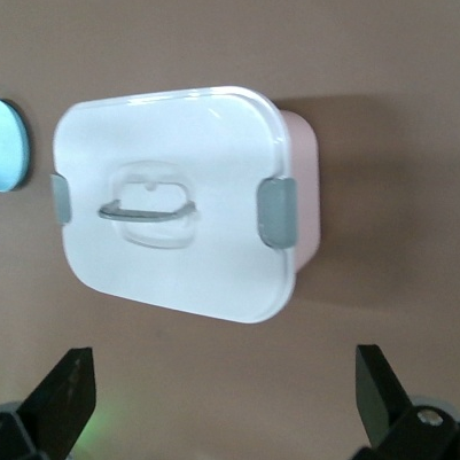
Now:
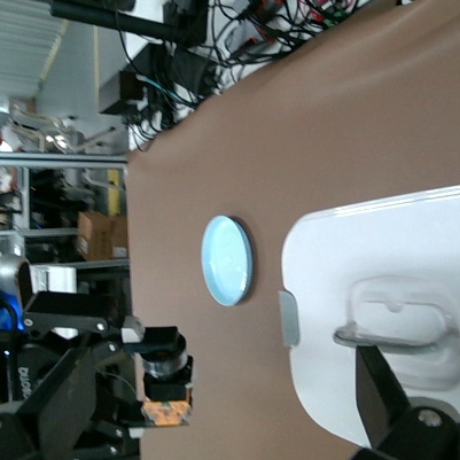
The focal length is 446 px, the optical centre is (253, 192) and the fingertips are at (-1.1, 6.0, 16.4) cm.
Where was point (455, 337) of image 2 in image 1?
[191, 208]
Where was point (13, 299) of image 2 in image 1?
out of view
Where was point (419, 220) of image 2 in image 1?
[170, 115]
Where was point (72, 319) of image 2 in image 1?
out of view
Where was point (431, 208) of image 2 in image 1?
[180, 105]
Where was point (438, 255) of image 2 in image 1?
[184, 144]
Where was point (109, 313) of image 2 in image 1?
out of view
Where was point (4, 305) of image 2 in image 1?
out of view
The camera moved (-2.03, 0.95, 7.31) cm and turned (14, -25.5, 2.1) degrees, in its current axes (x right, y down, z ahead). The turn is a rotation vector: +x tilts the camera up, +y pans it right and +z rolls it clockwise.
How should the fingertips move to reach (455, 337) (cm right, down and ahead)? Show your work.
In image 1: (191, 208)
Lens distortion: small
Corrected for the turn = (191, 208) rotated by (-14, 25.5, -2.1) degrees = (400, 324)
Disparity in x = 400 - 455 = -55 px
Pixels from centre = 400 - 253 = 147 px
Depth = (focal length * move right - pixels from centre * move ahead) / disparity = (446 * (-2.03) - 147 * 7.31) / (-55) = (-905.38 - 1074.57) / (-55) = -1979.95 / (-55) = 36.0 cm
Right of the camera: about 16.5 cm
Down from the camera: about 11.9 cm
Offset = (right, down, depth) - fingertips = (16.5, 11.9, 36.0) - (-1.1, 6.0, 16.4) = (17.6, 5.9, 19.6) cm
If I closed now, would that point be between the fingertips? no
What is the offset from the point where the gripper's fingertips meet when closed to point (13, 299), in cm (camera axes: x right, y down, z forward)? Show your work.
In image 1: out of view, so can't triangulate
Depth: about 34.8 cm
Right of the camera: about -19.0 cm
Down from the camera: about 8.5 cm
Offset = (right, down, depth) - fingertips = (-19.0, 8.5, 34.8) - (-1.1, 6.0, 16.4) = (-17.9, 2.5, 18.4) cm
If I closed now, would that point be between the fingertips? no
